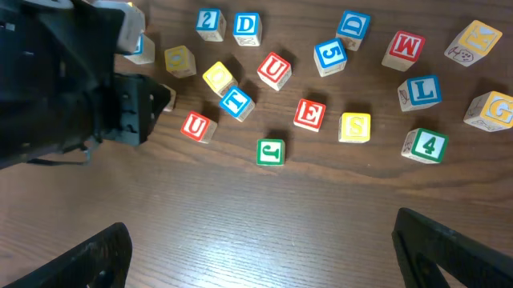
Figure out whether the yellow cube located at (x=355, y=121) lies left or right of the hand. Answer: Right
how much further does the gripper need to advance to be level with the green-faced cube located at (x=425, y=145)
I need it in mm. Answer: Approximately 174 mm
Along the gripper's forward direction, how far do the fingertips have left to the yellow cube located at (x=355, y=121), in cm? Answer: Approximately 20 cm
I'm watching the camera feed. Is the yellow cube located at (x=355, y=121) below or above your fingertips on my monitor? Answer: Above
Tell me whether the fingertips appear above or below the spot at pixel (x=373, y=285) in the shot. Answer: Above
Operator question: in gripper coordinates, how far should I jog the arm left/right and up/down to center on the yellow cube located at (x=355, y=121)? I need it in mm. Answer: Right 111 mm; down 26 mm
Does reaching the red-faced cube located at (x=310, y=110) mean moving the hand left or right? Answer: Right
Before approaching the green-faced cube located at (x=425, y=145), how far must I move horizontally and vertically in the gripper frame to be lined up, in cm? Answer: Right 18 cm; down 4 cm
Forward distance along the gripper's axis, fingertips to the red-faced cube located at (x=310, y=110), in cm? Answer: Approximately 21 cm
